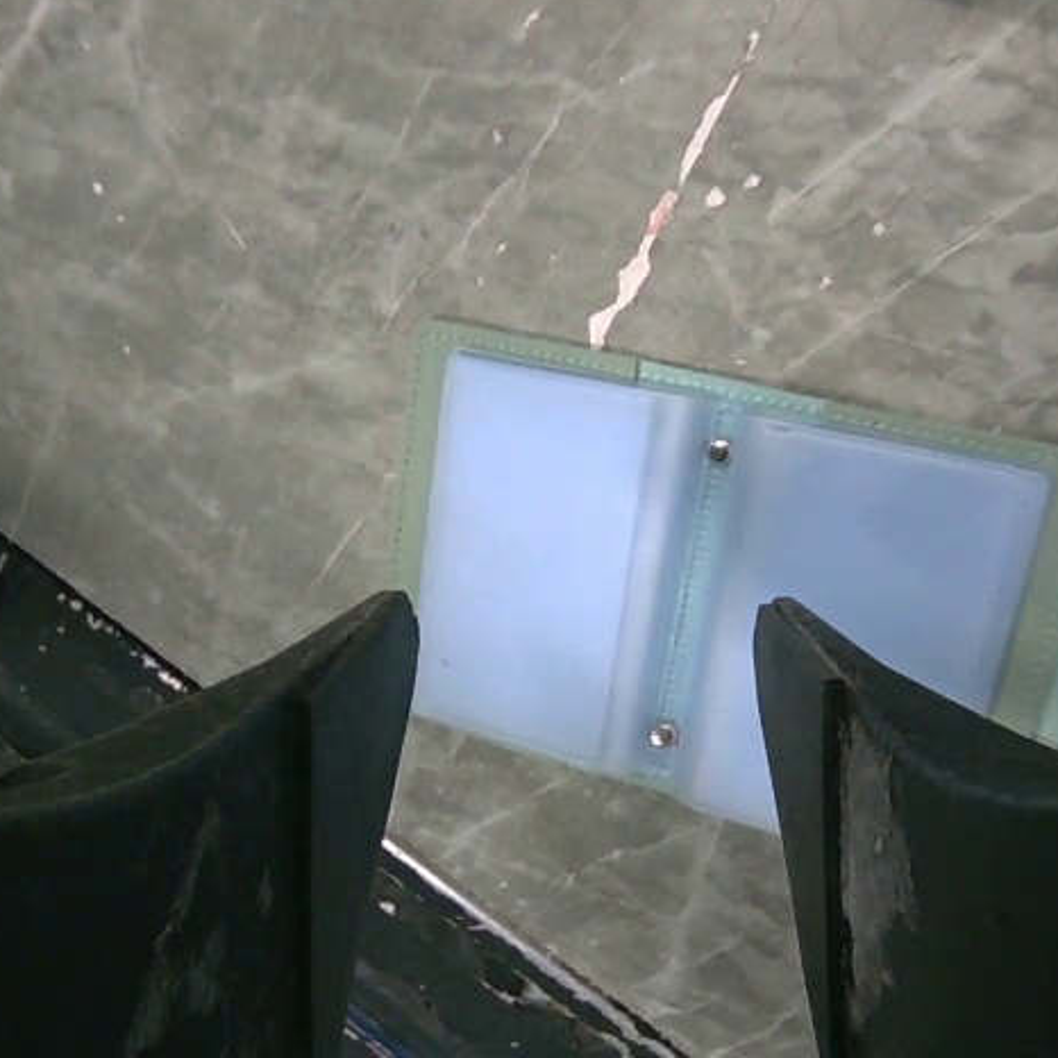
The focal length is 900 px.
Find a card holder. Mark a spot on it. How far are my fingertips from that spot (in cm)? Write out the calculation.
Where the fingertips would meet: pixel (600, 607), depth ≈ 14.9 cm
Card holder: pixel (716, 568), depth ≈ 20.5 cm
Ahead = object depth - fingertip depth = 20.5 - 14.9 = 5.6 cm
Right of the fingertips ≈ 2.5 cm
Down from the fingertips ≈ -0.3 cm
Total distance = sqrt(ahead^2 + right^2 + down^2) = sqrt(5.6^2 + 2.5^2 + (-0.3)^2) = 6.1 cm
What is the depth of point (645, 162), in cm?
19.9
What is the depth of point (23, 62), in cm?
24.7
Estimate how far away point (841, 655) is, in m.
0.115
